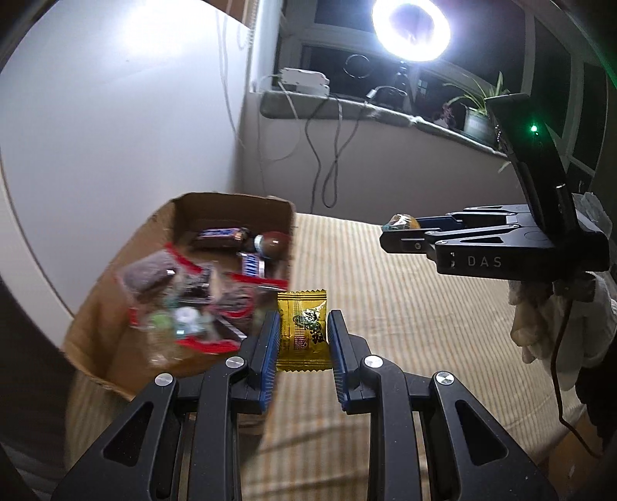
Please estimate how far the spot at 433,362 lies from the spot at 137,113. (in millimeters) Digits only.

442

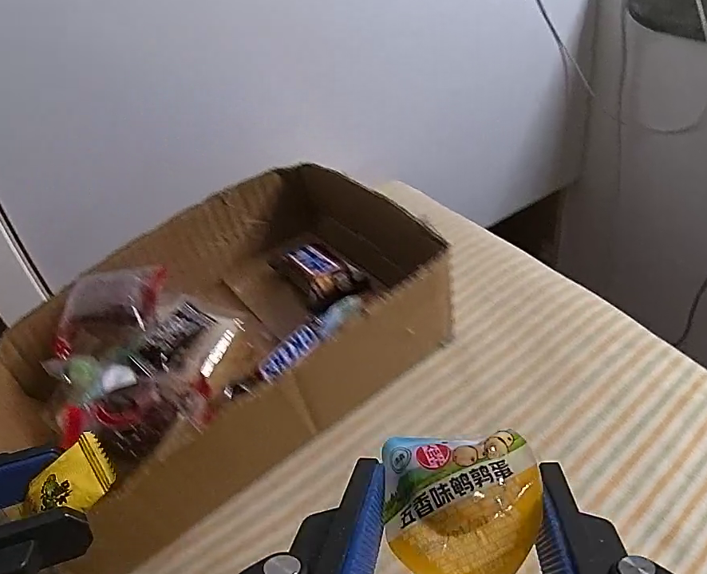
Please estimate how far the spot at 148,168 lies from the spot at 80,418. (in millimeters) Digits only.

188

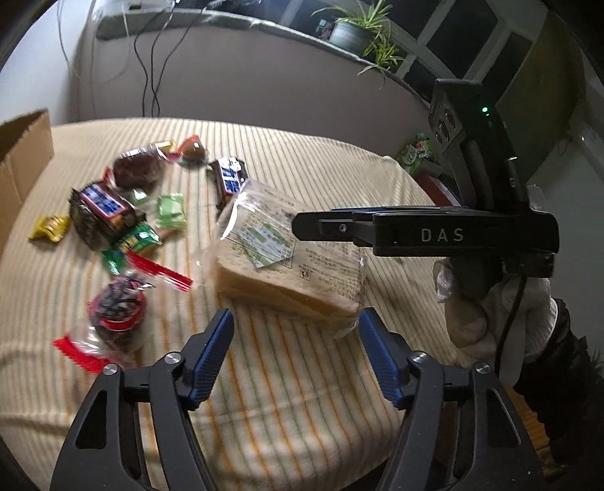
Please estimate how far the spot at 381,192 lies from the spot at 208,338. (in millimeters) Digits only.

332

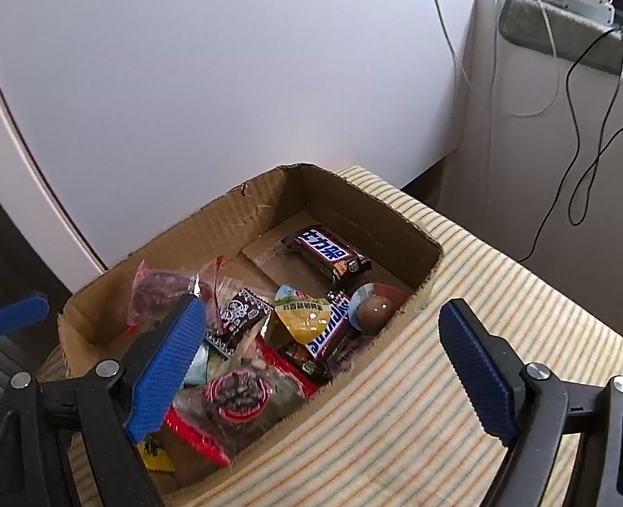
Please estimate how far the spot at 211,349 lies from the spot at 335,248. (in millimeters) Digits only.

123

